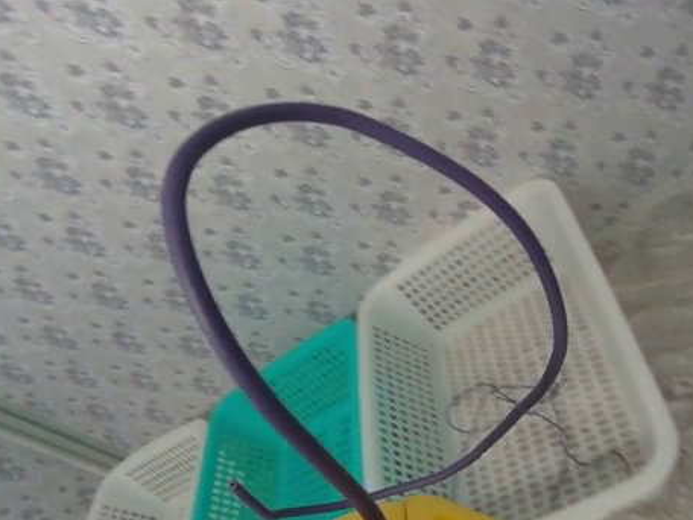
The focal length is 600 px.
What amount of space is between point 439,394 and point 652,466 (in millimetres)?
308

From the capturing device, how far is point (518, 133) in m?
0.591

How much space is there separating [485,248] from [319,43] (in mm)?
272

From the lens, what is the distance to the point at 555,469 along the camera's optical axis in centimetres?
50.6

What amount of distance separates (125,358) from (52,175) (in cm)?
29.4

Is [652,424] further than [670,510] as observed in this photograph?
No

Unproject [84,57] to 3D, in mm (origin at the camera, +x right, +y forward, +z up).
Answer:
(-229, 555, 178)

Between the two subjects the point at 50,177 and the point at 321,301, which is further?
the point at 321,301

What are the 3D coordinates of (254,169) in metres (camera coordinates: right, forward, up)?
(-0.093, 0.627, 0.092)

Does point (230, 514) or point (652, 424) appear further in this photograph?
point (230, 514)

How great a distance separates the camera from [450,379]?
0.662 metres

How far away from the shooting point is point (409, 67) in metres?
0.551

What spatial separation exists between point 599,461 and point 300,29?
45.4 cm

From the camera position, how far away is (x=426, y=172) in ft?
2.046

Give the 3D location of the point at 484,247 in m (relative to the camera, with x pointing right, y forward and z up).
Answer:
(0.152, 0.647, 0.014)

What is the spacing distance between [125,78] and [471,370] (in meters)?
0.451

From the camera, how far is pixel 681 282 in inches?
21.01

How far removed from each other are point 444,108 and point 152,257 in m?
0.373

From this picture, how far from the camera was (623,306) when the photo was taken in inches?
22.14

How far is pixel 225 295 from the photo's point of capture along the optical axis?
748 millimetres

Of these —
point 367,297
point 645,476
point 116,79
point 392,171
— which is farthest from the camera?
point 367,297

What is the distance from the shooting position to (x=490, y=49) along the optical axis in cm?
53.8

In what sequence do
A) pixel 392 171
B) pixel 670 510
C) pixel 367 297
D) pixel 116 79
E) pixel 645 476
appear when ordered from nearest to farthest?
pixel 645 476
pixel 670 510
pixel 116 79
pixel 392 171
pixel 367 297
